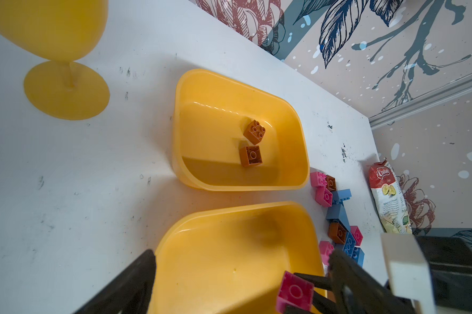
Operator: Say right or left: where are the gripper jaws relative to the studded pink cube at (296, 288) in the photo?
Robot: Left.
Operator: To drag the small brown lego at (254, 131) across to the studded pink cube at (296, 288), does it go up or down in the image?
Robot: Down.
Operator: Would the gripper be moving away from the pink lego at (323, 195) if it shifted to the right?
Robot: No.
